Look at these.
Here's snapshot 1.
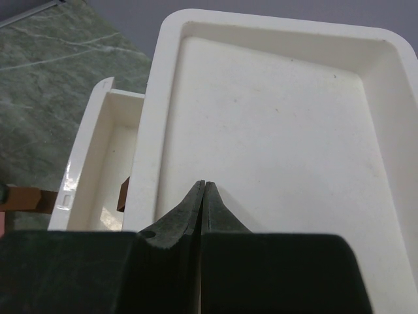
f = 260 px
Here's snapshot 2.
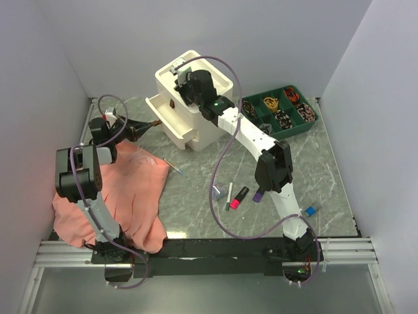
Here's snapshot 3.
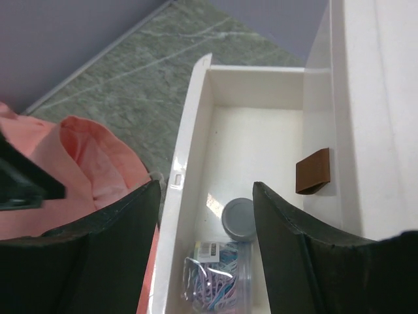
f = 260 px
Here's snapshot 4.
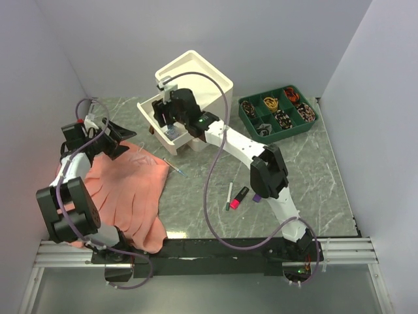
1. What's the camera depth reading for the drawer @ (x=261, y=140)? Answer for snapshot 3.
Around 29 cm.
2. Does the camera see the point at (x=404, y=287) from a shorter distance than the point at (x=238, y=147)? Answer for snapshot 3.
Yep.
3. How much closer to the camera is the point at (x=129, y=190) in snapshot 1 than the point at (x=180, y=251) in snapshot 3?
7 cm.
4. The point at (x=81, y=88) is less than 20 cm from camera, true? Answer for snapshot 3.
Nope.
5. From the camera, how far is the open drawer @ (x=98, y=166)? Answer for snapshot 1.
Around 28 cm.
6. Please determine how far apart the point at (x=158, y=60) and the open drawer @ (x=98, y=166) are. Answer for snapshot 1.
Around 16 cm.
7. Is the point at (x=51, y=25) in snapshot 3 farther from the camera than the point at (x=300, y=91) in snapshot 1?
Yep.
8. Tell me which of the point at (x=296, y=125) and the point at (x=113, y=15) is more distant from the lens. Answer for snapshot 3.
The point at (x=113, y=15).
